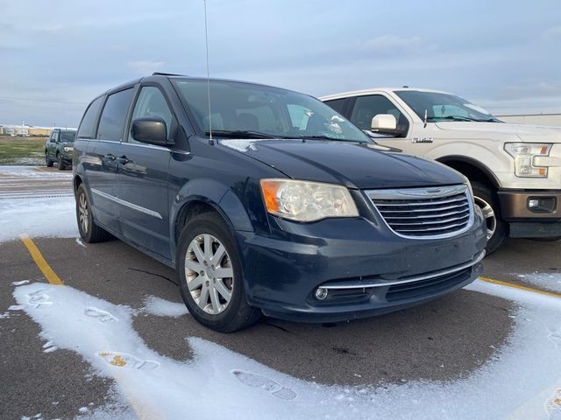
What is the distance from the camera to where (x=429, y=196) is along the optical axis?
2.92 m

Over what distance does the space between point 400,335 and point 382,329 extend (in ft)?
0.44

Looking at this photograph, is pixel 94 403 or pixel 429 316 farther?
pixel 429 316

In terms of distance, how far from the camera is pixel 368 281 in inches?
104

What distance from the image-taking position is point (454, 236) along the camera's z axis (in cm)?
297

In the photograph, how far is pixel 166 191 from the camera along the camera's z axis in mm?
3510

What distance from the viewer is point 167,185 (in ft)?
11.4

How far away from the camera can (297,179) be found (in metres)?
2.70

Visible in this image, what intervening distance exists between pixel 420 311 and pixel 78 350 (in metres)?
2.36

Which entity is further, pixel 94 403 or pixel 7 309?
pixel 7 309

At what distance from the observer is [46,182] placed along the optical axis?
13742mm

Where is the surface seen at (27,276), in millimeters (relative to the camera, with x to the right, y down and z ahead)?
(-2307, 604, 4297)

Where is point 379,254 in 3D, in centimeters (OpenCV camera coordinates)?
(55, 25, 262)

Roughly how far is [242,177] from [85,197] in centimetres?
343

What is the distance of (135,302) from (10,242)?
287cm

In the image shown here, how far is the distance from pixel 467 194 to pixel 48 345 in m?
2.95

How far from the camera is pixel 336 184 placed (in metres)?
2.72

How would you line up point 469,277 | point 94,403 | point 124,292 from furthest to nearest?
point 124,292
point 469,277
point 94,403

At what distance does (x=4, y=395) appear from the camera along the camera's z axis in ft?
7.69

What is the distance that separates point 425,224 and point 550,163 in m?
2.46

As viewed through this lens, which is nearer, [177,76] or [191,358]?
[191,358]

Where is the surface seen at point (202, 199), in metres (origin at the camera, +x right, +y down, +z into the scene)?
(-0.51, -0.07, 3.06)

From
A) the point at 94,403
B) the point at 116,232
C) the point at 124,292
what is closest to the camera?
the point at 94,403
